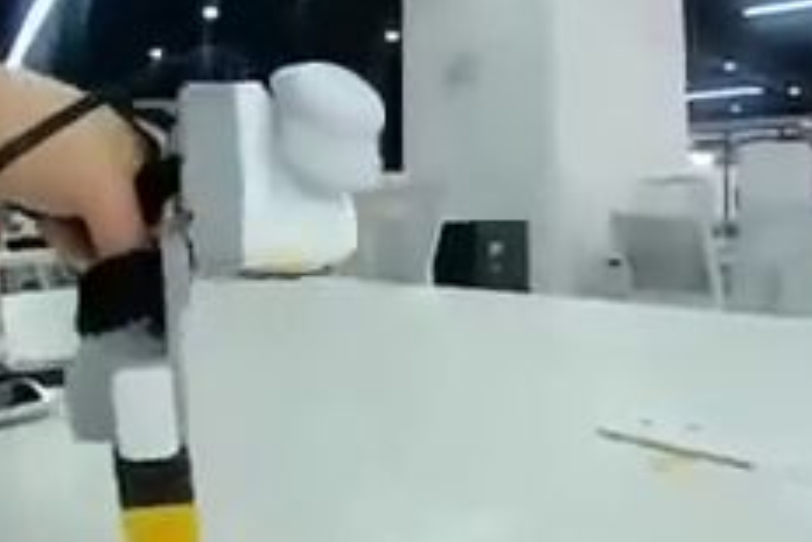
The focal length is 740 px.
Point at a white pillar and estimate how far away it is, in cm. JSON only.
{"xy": [544, 29], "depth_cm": 302.7}
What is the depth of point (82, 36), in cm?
412.9
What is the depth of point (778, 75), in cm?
471.0
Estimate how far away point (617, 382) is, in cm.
57.5
